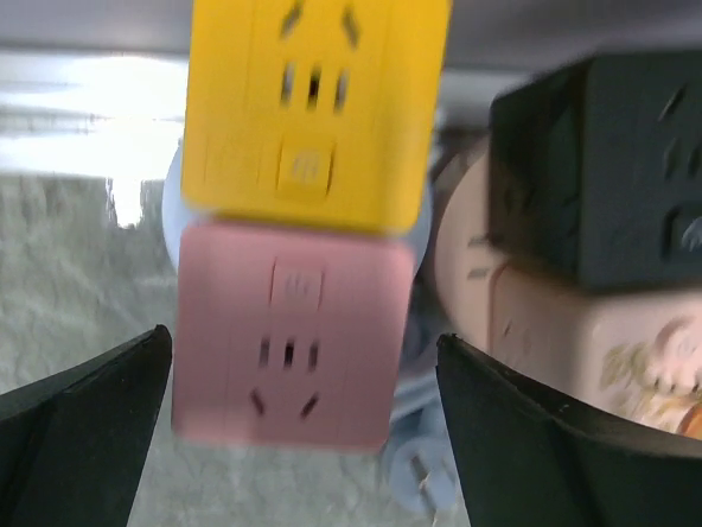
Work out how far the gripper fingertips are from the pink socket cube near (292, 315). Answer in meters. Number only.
0.036
